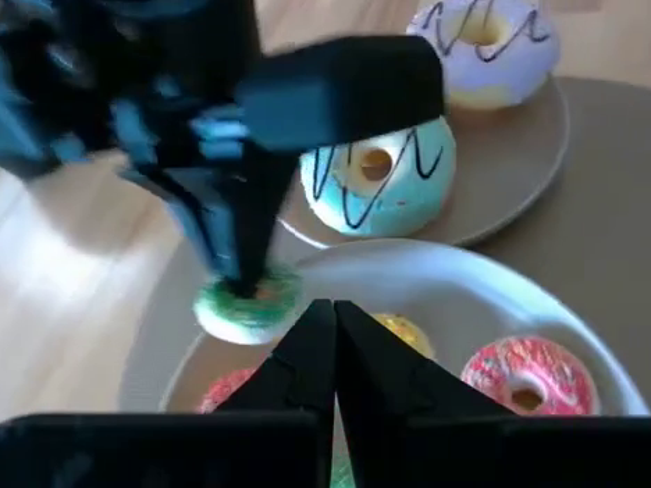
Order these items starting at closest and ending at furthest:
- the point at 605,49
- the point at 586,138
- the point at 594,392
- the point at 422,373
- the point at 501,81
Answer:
the point at 422,373
the point at 594,392
the point at 501,81
the point at 586,138
the point at 605,49

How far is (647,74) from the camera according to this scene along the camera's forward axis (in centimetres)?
28.5

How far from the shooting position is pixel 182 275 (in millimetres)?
301

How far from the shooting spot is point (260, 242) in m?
0.19

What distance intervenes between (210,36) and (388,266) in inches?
5.30

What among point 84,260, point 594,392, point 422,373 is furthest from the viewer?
point 84,260

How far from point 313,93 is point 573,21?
0.984 feet

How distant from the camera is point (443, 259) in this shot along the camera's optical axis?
22.0 cm

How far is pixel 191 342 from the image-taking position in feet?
0.89

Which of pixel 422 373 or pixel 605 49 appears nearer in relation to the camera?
pixel 422 373

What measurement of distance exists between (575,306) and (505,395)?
0.07 m

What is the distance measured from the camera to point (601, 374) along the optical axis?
19.0cm

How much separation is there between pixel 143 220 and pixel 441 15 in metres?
0.25

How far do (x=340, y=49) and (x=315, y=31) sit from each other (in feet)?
1.10

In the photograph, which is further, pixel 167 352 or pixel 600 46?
pixel 600 46

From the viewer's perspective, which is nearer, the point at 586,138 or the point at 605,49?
the point at 586,138

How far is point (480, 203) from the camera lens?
0.26 m

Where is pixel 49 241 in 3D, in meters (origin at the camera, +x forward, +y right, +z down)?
(0.364, -0.233, -0.002)

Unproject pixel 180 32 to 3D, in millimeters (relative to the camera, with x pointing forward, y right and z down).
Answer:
(145, -48, -70)

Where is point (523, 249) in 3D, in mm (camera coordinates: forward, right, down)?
(242, 103, 3)

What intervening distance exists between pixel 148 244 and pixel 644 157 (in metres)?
0.32

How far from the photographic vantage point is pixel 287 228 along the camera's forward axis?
29.2 centimetres

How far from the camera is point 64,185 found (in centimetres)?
39.9
